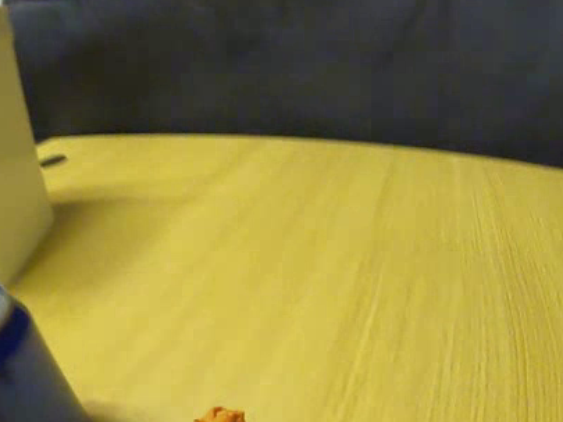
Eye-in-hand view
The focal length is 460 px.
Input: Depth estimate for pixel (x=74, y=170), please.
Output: 68.4cm
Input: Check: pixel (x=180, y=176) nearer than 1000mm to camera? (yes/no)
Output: Yes
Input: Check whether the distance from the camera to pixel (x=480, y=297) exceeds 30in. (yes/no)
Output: No
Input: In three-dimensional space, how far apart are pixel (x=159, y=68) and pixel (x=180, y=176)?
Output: 29.1cm
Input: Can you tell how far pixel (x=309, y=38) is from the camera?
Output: 69.8cm
